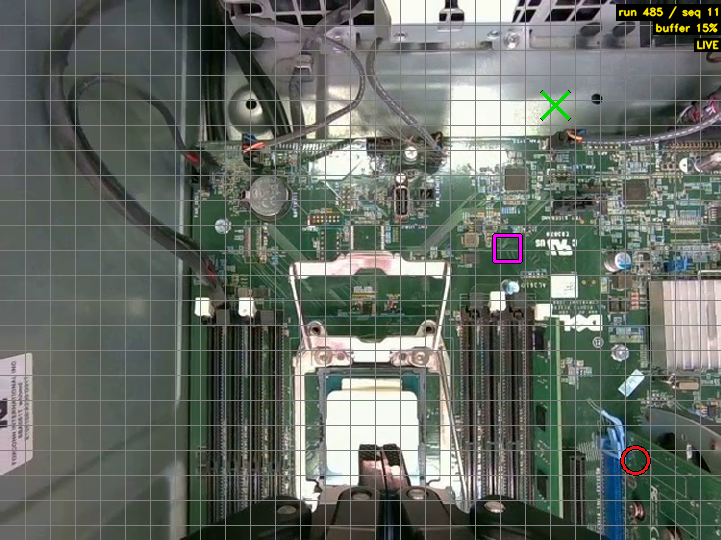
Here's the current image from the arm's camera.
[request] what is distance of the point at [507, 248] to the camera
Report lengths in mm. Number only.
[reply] 218
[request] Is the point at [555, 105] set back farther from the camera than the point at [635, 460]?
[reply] Yes
